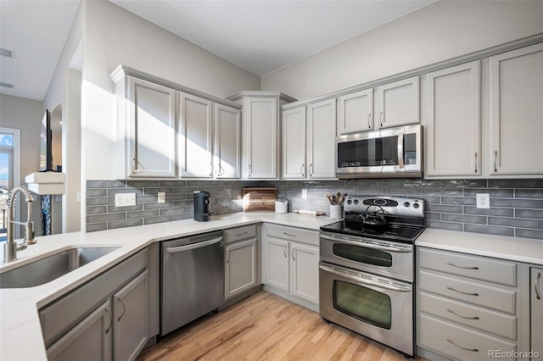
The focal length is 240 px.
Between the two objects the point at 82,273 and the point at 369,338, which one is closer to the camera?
the point at 82,273

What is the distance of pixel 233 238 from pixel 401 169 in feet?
5.70

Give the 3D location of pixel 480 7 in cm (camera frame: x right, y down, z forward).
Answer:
(180, -150, 208)

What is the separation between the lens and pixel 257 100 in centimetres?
305

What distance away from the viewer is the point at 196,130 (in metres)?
2.57

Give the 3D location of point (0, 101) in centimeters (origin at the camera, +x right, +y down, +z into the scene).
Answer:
(-502, -147, 445)

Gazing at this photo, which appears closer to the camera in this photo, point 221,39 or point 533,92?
point 533,92

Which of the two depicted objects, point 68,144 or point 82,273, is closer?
point 82,273

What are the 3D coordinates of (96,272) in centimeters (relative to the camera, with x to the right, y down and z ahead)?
(-92, 49, 127)

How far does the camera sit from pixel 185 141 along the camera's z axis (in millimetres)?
2465

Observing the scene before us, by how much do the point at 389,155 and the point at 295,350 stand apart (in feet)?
5.99

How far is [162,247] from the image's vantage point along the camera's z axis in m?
1.95

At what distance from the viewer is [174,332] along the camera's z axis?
6.90ft

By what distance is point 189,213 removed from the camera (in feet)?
9.27

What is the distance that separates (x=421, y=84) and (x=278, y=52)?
1.85 m

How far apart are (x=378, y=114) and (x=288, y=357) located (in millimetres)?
2217

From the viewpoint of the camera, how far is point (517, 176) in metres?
1.69

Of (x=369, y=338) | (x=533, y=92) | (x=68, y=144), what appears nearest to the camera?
(x=533, y=92)

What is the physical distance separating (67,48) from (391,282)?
4.14 metres

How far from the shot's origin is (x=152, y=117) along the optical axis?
7.27ft

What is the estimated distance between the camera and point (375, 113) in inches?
91.4

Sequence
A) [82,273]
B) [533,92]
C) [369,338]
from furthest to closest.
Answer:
[369,338], [533,92], [82,273]

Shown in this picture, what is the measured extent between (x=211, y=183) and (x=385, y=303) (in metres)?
2.26
